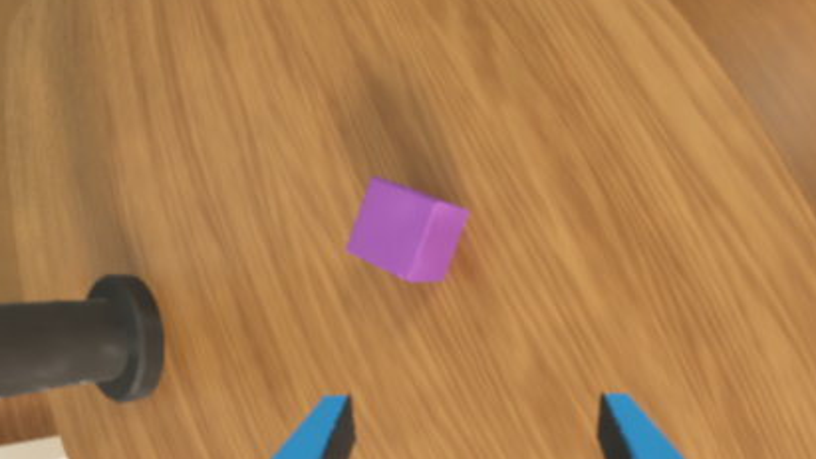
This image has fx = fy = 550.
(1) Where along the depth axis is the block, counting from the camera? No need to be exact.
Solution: Close to 9 in.
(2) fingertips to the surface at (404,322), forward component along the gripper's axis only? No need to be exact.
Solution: I'd say 4 in.
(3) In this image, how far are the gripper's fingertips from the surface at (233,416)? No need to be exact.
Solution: About 8 in from the surface at (233,416).
